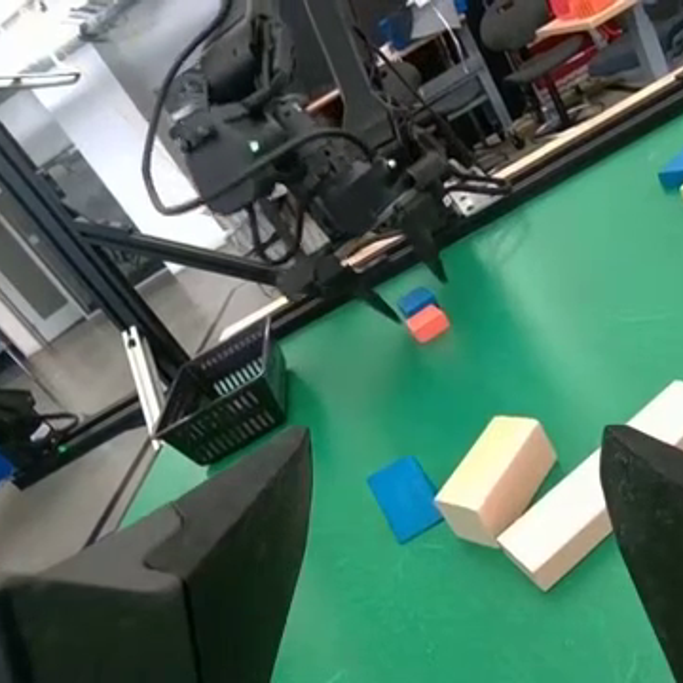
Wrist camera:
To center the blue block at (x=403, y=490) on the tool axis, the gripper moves 0.3 inches left and 5.5 inches down.
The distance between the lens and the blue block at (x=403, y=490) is 13.4 inches.
